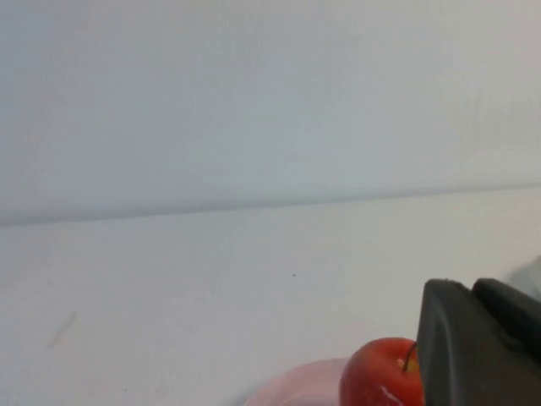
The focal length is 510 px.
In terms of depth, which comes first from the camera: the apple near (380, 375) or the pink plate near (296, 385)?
The closer one is the apple.
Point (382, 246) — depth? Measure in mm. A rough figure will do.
It's roughly 636 millimeters from the lens.
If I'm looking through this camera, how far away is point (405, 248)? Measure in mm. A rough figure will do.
Depth: 631 millimeters.
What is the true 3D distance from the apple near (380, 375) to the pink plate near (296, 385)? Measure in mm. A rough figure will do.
Roughly 110 millimeters.
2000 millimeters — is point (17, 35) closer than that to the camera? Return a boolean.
True
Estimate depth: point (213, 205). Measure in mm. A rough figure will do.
It's roughly 752 millimeters from the lens.
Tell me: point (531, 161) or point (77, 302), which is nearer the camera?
Looks like point (77, 302).
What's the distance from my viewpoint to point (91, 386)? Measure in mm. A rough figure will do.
423 millimeters.
